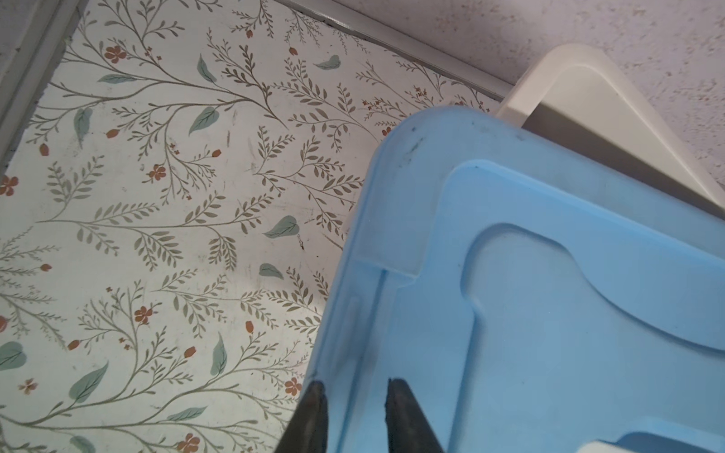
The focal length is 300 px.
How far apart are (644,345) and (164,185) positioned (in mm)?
338

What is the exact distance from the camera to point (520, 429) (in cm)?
11.6

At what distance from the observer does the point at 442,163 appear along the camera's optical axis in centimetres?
12.6

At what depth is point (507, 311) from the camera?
120mm

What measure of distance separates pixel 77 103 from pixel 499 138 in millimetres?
336

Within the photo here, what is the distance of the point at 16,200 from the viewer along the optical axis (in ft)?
0.795

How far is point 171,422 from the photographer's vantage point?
24.7cm

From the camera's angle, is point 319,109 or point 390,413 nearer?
point 390,413

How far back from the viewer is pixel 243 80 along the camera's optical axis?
294 mm

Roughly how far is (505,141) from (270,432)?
279 mm

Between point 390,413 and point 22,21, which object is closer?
point 390,413

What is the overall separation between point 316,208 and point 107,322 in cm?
19.1

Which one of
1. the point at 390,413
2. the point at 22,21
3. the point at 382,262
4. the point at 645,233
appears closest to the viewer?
the point at 390,413

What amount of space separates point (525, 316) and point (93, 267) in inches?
12.30

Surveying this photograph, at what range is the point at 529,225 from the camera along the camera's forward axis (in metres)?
0.132

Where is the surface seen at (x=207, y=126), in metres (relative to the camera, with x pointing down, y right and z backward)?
(-0.088, -0.144, -0.282)

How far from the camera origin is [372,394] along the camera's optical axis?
4.12 inches

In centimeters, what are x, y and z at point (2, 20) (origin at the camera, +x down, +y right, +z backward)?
(-17.7, -32.8, -27.2)

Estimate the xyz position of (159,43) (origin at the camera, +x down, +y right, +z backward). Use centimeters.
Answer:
(-16.0, -18.8, -28.1)

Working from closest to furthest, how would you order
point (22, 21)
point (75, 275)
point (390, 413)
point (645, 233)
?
1. point (390, 413)
2. point (645, 233)
3. point (75, 275)
4. point (22, 21)

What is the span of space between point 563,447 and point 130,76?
38.5cm

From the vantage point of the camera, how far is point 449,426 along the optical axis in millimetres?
110

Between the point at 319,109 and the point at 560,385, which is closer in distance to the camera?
the point at 560,385
